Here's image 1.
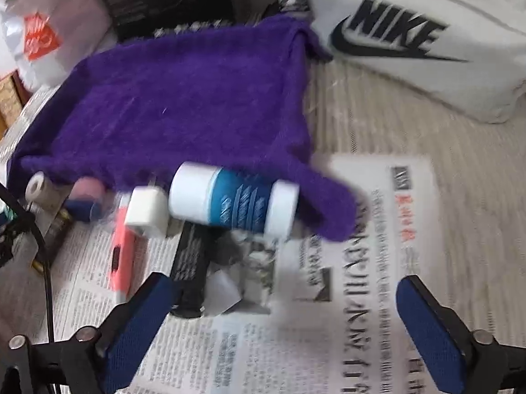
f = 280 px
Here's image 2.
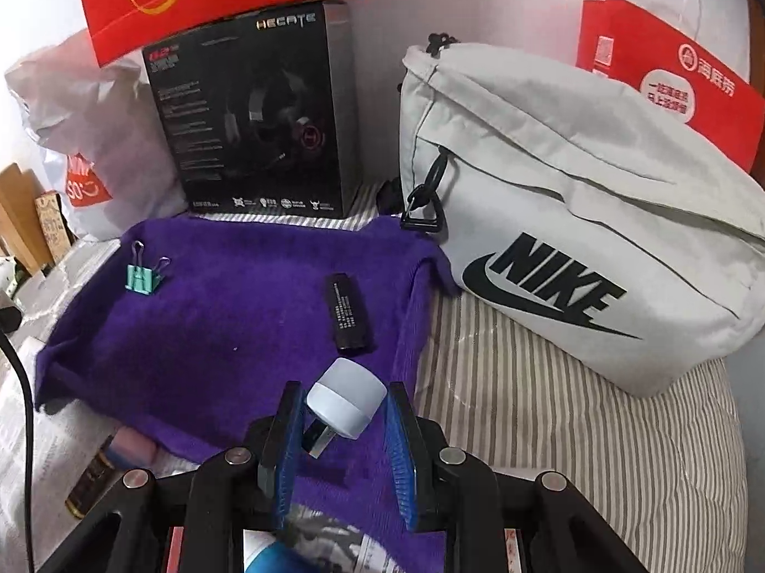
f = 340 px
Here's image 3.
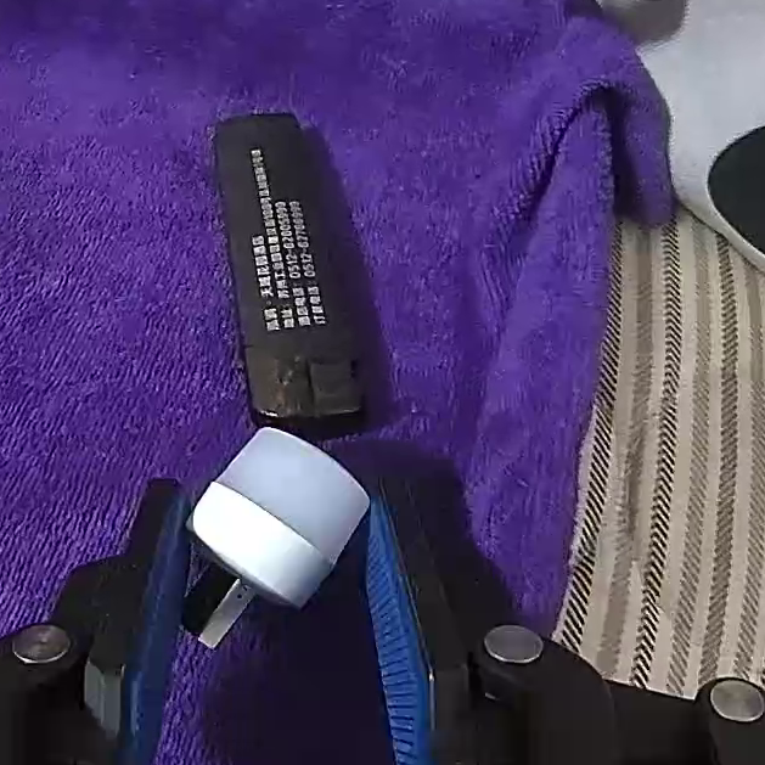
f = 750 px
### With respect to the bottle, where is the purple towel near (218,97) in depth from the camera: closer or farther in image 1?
farther

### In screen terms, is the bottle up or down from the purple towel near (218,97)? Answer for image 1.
down

